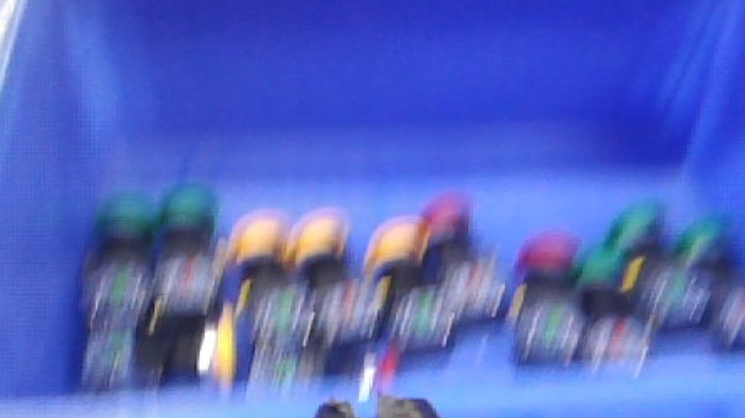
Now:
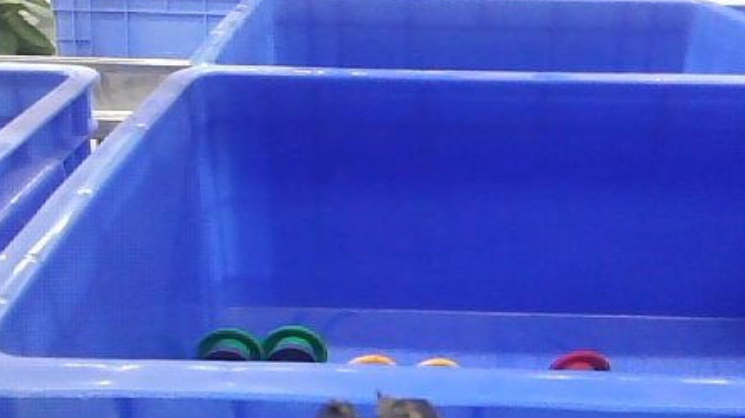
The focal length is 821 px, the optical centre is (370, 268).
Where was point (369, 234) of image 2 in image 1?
[249, 79]
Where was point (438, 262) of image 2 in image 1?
[318, 101]
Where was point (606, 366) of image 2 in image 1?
[471, 216]
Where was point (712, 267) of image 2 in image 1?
[568, 95]
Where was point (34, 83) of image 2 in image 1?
out of view
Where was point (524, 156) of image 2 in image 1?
[397, 4]
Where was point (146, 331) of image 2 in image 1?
[48, 240]
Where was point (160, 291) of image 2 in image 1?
[53, 192]
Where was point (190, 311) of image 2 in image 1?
[81, 182]
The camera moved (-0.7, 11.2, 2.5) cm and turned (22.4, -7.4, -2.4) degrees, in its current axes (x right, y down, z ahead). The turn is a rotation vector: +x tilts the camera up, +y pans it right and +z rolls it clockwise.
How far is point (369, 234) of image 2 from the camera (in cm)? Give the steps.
In image 1: (249, 79)
Lens distortion: small
Without the rotation = (249, 79) rotated by (-22.4, 7.4, 2.4) degrees = (359, 402)
Disparity in y = 402 - 234 = 168 px
Pixels from centre = 402 - 268 = 134 px
Depth = (focal length * move down - pixels from centre * move ahead) / disparity = (821 * 11.2 - 134 * 2.5) / 168 = (9195.2 - 335) / 168 = 8860.2 / 168 = 52.7 cm
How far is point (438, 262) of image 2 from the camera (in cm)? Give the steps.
In image 1: (318, 101)
Lens distortion: small
Without the rotation = (318, 101) rotated by (-22.4, 7.4, 2.4) degrees = (426, 427)
Disparity in y = 427 - 262 = 165 px
Pixels from centre = 427 - 268 = 159 px
Depth = (focal length * move down - pixels from centre * move ahead) / disparity = (821 * 11.2 - 159 * 2.5) / 165 = (9195.2 - 397.5) / 165 = 8797.7 / 165 = 53.3 cm
